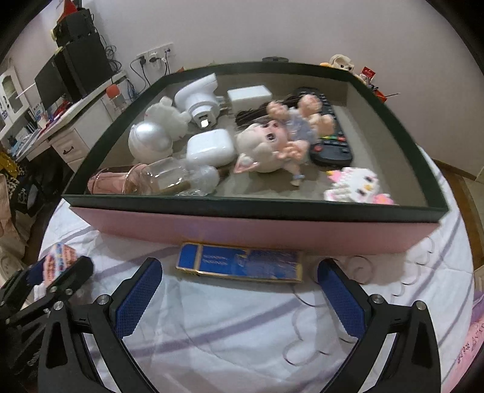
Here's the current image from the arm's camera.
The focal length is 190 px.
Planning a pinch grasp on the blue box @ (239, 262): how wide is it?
approximately 1.9 cm

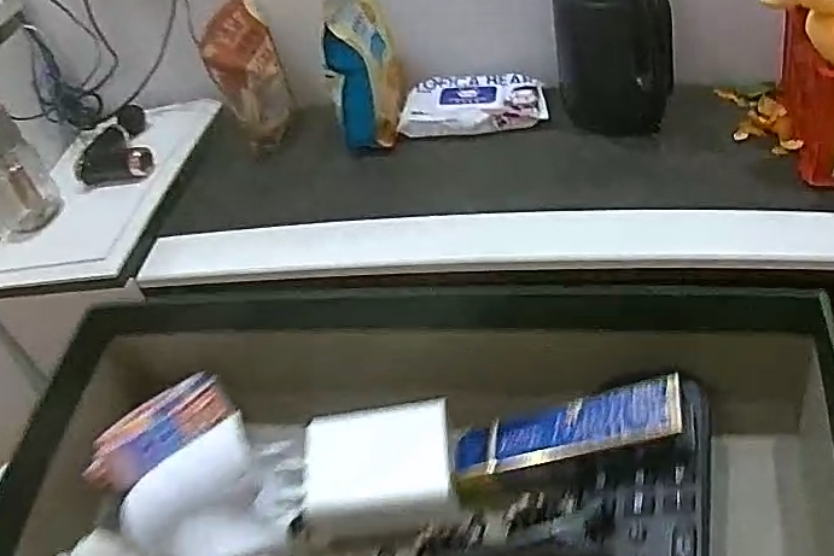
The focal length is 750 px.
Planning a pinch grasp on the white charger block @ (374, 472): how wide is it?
approximately 5.1 cm

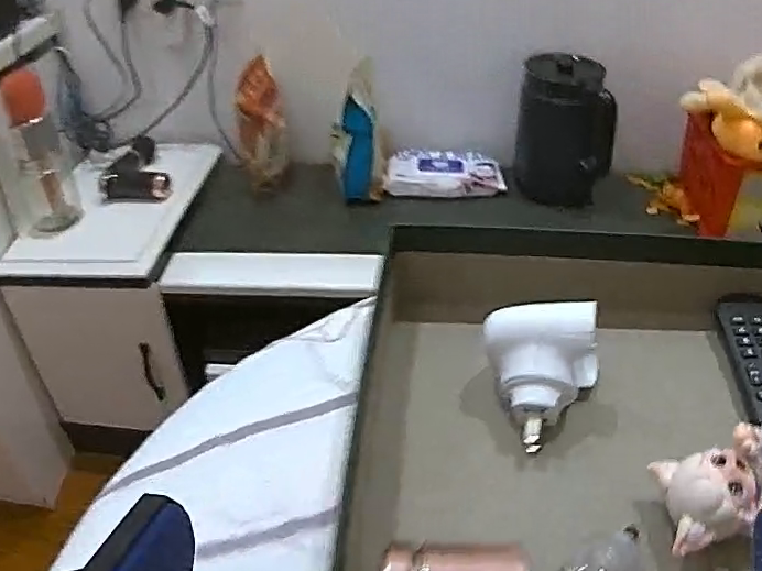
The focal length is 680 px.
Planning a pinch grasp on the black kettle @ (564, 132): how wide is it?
approximately 15.6 cm

